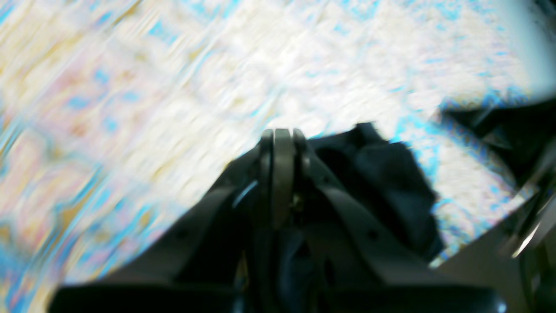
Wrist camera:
Order the surface at (479,183) and the surface at (182,81) by distance to the camera: which is closest? Use a full sentence.

Between the surface at (479,183) and the surface at (182,81), the one closer to the camera is the surface at (182,81).

Which sits closer to the camera, the surface at (496,89) or the surface at (134,183), in this frame? Use a full sentence.

Of the surface at (496,89) and the surface at (134,183), the lower depth value goes to the surface at (134,183).

the depth at the surface at (198,28)? Use a full sentence.

From where the picture was taken, the surface at (198,28) is about 27.0 cm away.

distance camera the surface at (210,238)
Use a full sentence.

In this image, the depth of the surface at (210,238) is roughly 6.5 cm.

From the camera, how far is the surface at (220,162)? Use a full sentence.

From the lens, the surface at (220,162) is about 24.0 cm away.

Compute the norm of the vector from the surface at (210,238) to the surface at (198,28). Use a full sentence.

A straight line from the surface at (210,238) to the surface at (198,28) would be 27.8 cm long.

